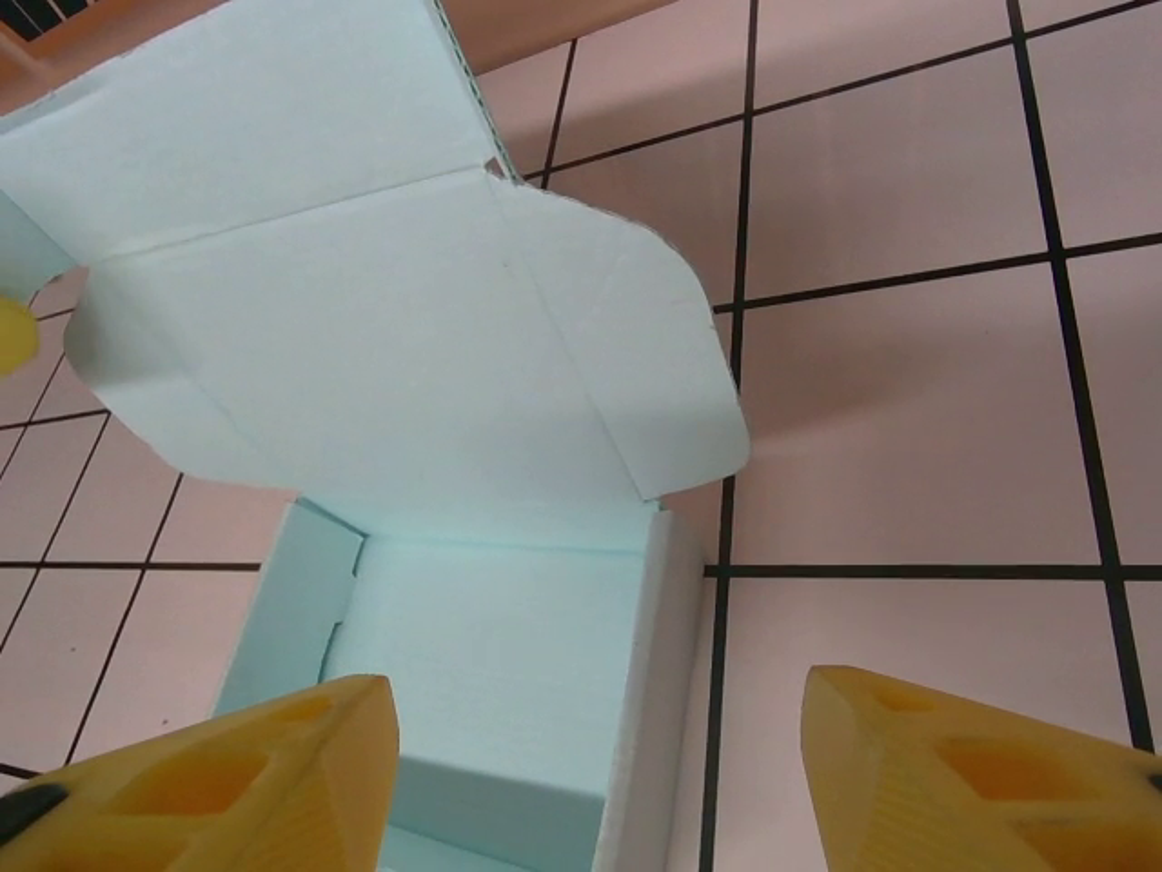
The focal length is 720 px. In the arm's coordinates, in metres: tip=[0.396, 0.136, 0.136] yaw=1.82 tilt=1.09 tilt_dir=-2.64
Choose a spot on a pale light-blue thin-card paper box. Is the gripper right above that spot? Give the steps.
Pale light-blue thin-card paper box: pixel (336, 309)
Going straight down, the gripper lands at: (800, 799)
Offset right in the picture ≈ -0.067 m
Offset up in the picture ≈ 0.099 m
Picture right, in the arm's axes = (cos(yaw), sin(yaw)) = (cos(1.82), sin(1.82)) = (-0.247, 0.969)
Picture up, in the arm's axes = (-sin(yaw), cos(yaw)) = (-0.969, -0.247)
Move = offset right * picture right + offset up * picture up = -0.067 * (-0.247, 0.969) + 0.099 * (-0.969, -0.247) = (-0.079, -0.089) m
Goal = tip + move = (0.396, 0.136) + (-0.079, -0.089) = (0.317, 0.047) m
Length of the move = sqrt((-0.079)^2 + (-0.089)^2) = 0.119 m
Lined up (within 0.02 m)? 0.119 >= 0.02, so no
